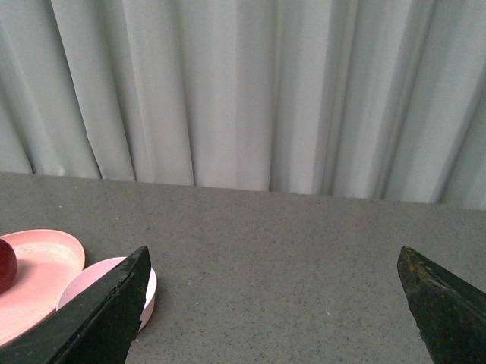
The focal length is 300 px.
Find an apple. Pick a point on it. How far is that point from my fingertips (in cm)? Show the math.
Where the fingertips would meet: pixel (267, 253), depth: about 10.0 cm
Apple: pixel (7, 254), depth: about 43.9 cm
Ahead = object depth - fingertip depth = 43.9 - 10.0 = 33.9 cm
Right of the fingertips: about -35.3 cm
Down from the fingertips: about 7.9 cm
Total distance = sqrt(ahead^2 + right^2 + down^2) = sqrt(33.9^2 + (-35.3)^2 + 7.9^2) = 49.6 cm
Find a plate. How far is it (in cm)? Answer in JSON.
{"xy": [49, 254], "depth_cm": 50.3}
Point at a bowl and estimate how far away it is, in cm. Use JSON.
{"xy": [80, 280], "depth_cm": 40.8}
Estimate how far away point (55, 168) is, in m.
0.73
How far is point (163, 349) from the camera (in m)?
0.37
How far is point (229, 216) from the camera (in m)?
0.60
